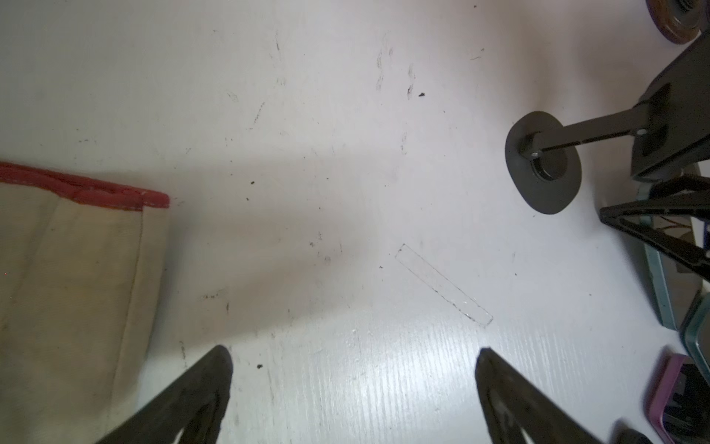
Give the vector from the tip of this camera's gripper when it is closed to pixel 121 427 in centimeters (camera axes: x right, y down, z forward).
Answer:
(-5.7, -0.3, -3.5)

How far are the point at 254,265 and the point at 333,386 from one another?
0.275ft

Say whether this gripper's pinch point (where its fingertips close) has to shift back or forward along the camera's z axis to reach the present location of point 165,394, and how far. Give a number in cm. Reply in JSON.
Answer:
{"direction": "back", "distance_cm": 2.6}

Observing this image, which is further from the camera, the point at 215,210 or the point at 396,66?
the point at 396,66

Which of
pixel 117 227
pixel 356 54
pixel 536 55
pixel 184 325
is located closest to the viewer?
pixel 117 227

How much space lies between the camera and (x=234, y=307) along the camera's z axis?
14.1cm

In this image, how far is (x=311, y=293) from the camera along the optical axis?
15.4cm

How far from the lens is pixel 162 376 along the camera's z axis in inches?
5.07

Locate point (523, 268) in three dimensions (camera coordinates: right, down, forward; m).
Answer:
(0.138, 0.037, 0.202)

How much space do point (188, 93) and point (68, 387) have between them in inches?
5.72

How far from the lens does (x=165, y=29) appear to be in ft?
0.48

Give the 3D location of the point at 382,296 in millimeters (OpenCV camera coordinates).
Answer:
(19, 48, 166)

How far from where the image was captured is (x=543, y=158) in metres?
0.21

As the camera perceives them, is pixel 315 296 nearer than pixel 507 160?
Yes

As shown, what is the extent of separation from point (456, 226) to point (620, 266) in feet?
0.60

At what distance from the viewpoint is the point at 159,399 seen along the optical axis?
0.222 ft

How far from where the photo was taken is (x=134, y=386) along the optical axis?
0.12 m

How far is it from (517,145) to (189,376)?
25.8 cm

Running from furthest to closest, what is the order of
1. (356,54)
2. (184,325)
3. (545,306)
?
(545,306), (356,54), (184,325)

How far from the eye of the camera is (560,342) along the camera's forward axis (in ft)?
0.67

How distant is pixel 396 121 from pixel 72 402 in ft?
0.73

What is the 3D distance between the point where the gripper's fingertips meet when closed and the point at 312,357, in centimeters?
6.6

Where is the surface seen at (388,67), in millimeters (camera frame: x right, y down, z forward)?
(26, -108, 187)

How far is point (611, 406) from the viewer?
0.690ft

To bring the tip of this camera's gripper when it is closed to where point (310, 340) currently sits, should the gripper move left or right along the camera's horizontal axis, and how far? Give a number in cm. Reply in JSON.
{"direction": "left", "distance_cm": 2.6}

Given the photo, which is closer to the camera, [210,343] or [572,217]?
[210,343]

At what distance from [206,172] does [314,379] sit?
13.1 centimetres
